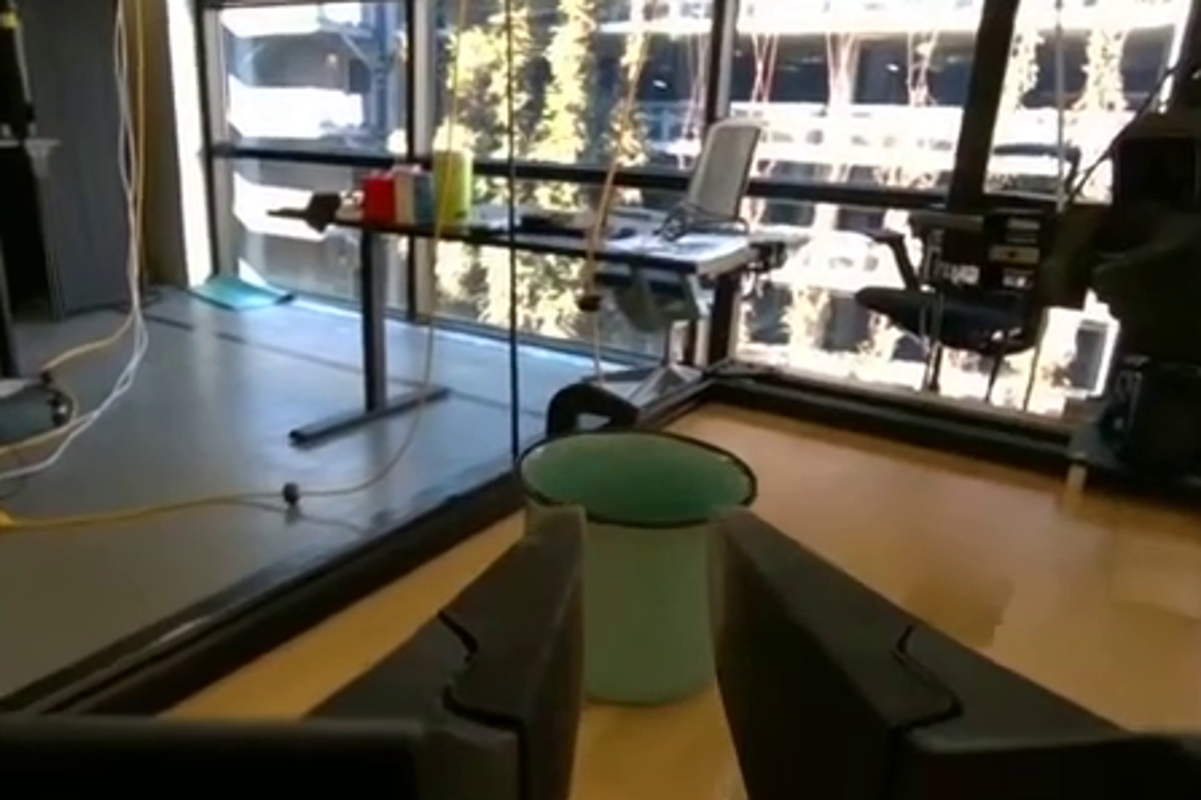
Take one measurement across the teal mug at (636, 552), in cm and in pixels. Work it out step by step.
Actual size: about 13.5 cm
Edges: (636, 430), (636, 702)
Size in pixels = 702 - 430 = 272 px
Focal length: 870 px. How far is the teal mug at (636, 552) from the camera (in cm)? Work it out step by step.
Depth = focal length * actual size / size in pixels = 870 * 13.5 / 272 = 43.2 cm
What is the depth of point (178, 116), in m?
4.553
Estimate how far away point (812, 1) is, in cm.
301.2
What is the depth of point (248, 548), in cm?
230.5
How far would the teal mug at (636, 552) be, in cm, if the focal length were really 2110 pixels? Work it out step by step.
Depth = focal length * actual size / size in pixels = 2110 * 13.5 / 272 = 104.7 cm
